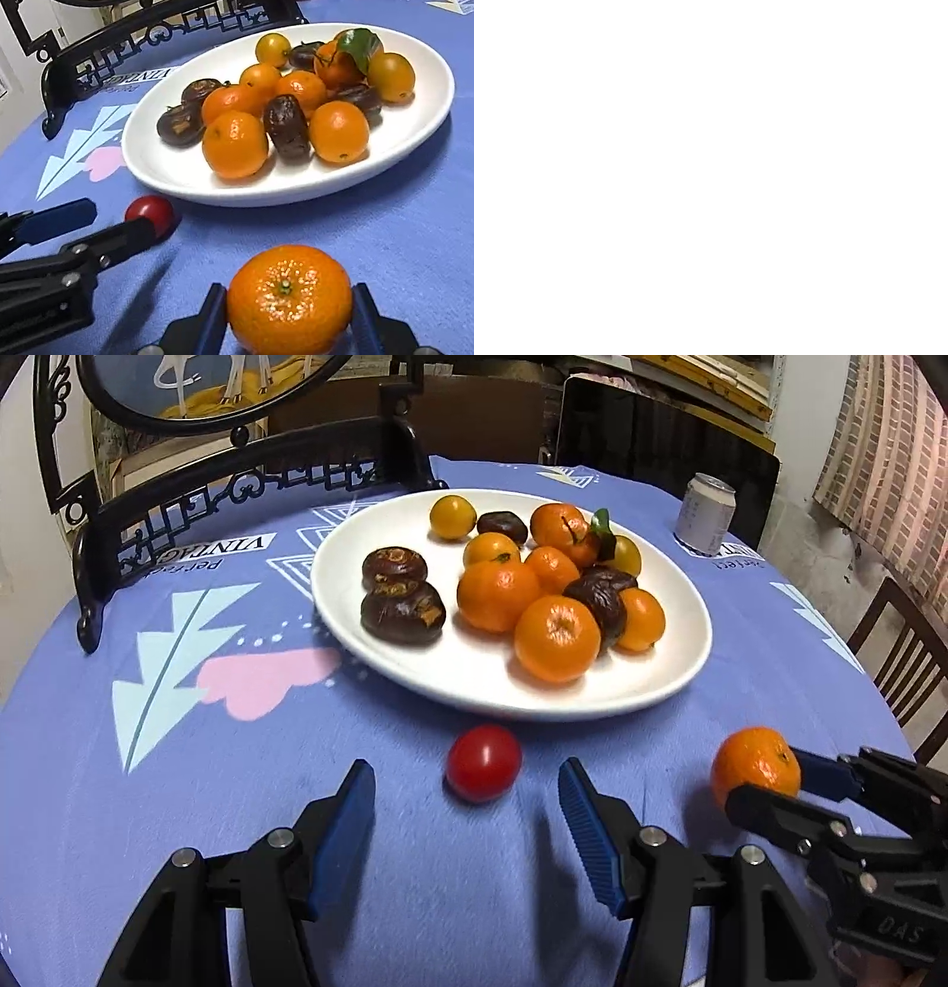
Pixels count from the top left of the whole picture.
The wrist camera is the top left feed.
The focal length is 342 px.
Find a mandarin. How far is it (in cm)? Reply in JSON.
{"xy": [289, 304], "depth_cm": 10.3}
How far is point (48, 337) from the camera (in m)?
0.090
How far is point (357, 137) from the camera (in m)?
0.185
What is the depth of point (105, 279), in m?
0.191
